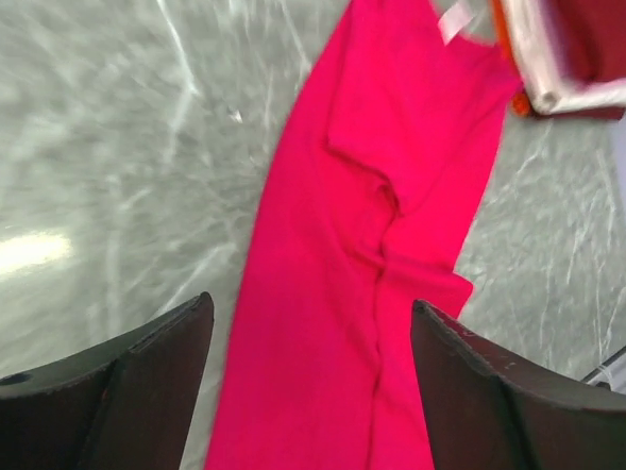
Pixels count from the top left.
### What about the red cloth at (384, 160), within 70 cm of the jaw tips?
Yes.

